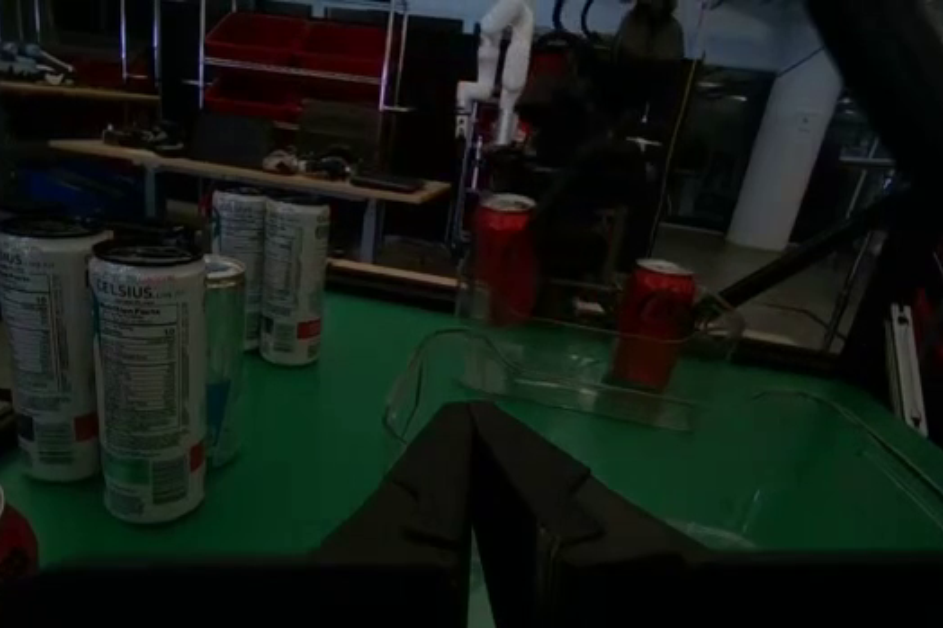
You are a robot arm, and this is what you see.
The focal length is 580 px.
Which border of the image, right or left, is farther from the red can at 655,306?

Left.

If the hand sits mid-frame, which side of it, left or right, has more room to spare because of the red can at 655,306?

Left.

